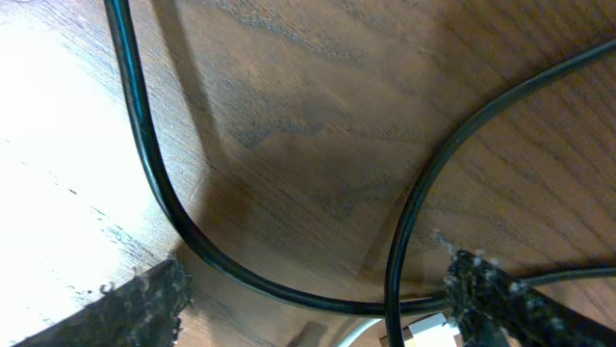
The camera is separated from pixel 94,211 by 8.9 centimeters.
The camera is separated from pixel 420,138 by 9.6 centimeters.
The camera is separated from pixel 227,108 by 8.5 centimeters.
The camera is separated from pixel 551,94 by 9.7 centimeters.
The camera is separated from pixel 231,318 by 10.7 centimeters.
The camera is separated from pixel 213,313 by 10.5 centimeters.
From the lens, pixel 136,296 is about 7.5 centimeters away.
